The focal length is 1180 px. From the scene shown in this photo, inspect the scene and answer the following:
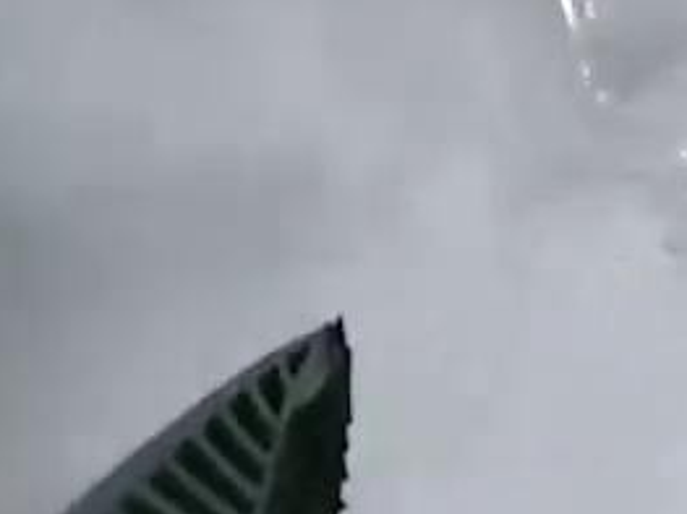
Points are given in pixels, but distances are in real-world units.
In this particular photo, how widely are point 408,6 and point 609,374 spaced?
2.64 inches

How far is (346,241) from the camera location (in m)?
0.18

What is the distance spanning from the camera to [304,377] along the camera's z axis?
0.12 m

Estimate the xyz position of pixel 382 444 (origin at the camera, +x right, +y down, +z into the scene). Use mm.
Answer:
(6, 30, 192)

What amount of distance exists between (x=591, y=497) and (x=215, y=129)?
85mm

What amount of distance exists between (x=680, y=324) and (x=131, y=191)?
0.292 ft

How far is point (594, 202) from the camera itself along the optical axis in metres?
0.18

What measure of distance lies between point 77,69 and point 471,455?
0.09 m

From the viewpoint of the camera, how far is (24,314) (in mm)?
189

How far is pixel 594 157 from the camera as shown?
18.1cm

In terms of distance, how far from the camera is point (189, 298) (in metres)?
0.19

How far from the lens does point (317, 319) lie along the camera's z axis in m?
0.19

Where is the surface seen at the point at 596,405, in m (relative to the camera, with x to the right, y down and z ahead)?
(0.041, 0.024, 0.190)

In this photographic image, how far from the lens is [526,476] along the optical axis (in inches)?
7.58

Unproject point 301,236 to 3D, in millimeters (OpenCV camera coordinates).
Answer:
(-6, -3, 185)

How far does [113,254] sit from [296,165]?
3.1 cm

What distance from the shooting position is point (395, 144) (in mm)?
182
